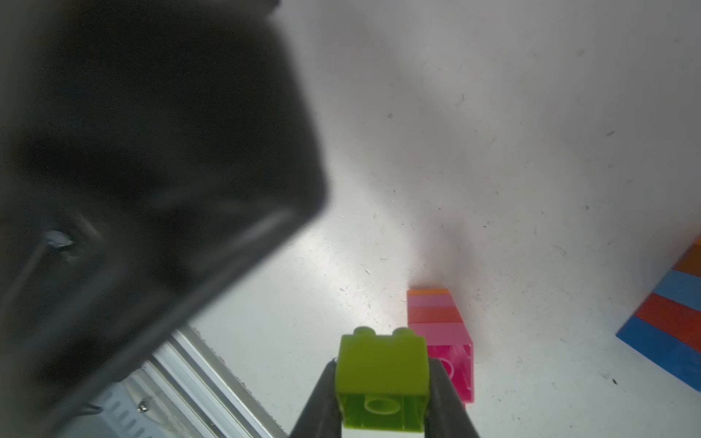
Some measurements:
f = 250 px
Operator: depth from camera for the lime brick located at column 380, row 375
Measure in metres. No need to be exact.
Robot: 0.08 metres.
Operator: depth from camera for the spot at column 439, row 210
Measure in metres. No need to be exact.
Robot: 0.18 metres.
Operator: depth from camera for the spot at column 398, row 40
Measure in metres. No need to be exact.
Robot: 0.16 metres.
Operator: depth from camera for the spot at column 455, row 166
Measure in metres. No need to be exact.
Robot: 0.17 metres.
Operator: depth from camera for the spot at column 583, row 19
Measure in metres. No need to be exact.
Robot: 0.15 metres.
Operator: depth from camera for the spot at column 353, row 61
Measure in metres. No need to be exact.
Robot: 0.17 metres.
